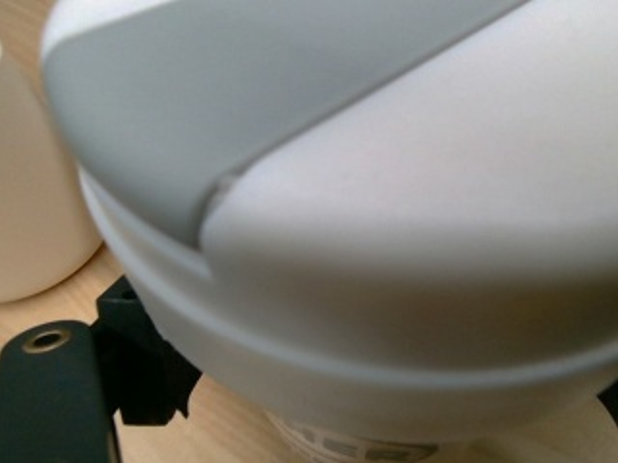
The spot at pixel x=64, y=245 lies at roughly 20.0 cm from the camera.
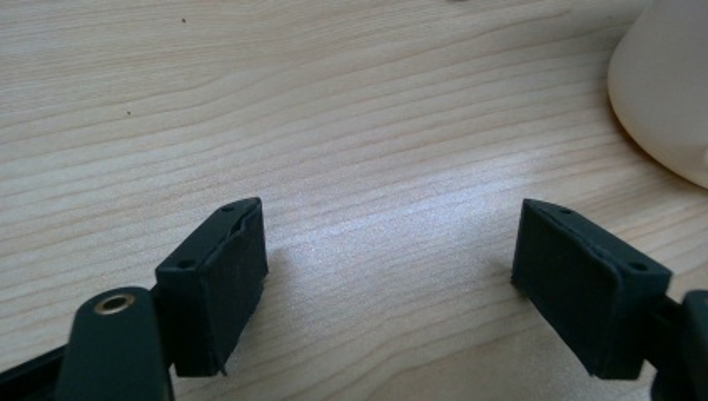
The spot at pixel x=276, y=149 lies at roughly 12.7 cm from the camera.
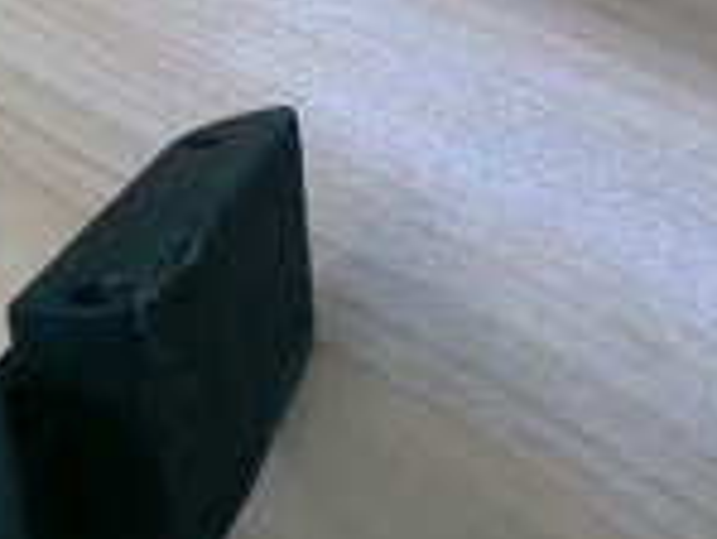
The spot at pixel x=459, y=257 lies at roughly 10.9 cm from the camera.
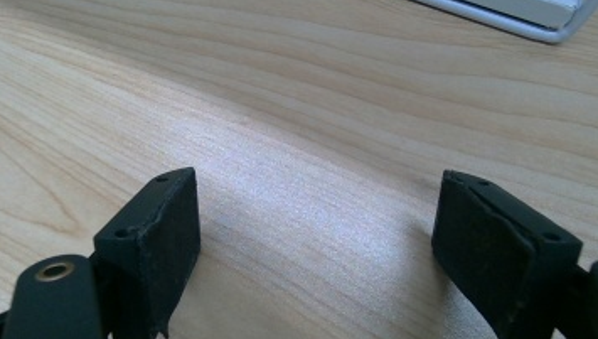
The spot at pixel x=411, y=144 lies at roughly 12.4 cm from the camera.
